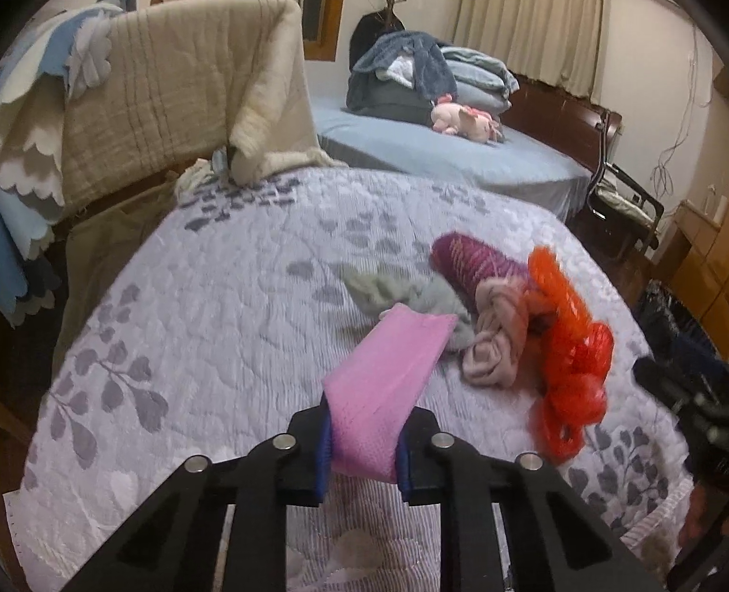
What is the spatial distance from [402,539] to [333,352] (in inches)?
4.65

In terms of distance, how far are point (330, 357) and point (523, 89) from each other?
2.786m

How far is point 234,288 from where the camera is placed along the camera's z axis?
20.8cm

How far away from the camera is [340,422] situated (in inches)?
3.57

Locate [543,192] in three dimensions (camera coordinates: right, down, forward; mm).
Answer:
(738, -438, 992)

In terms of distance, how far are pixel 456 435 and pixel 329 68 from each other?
296.2 centimetres

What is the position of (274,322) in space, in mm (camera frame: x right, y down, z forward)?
(-61, 18, 190)

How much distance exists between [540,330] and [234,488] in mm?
231

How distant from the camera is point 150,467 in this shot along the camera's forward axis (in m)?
0.104

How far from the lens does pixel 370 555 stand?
0.311 feet

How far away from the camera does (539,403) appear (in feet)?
0.541

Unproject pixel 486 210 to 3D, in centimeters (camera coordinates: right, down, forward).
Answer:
(17.3, -12.3, 37.9)

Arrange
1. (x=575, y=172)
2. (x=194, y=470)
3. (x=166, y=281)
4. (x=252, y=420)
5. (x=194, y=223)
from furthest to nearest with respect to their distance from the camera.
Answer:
(x=575, y=172)
(x=194, y=223)
(x=166, y=281)
(x=252, y=420)
(x=194, y=470)

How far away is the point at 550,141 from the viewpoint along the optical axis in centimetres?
177.7

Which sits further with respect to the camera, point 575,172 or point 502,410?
point 575,172

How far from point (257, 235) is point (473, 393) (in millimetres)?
229

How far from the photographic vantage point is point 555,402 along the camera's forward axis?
0.457 feet

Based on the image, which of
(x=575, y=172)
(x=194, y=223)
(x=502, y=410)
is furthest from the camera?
(x=575, y=172)

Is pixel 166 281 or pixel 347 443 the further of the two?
pixel 166 281

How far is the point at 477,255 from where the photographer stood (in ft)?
0.758

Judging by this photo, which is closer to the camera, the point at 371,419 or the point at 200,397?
the point at 371,419

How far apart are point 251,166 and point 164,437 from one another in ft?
1.010

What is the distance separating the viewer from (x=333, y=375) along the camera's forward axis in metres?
0.106
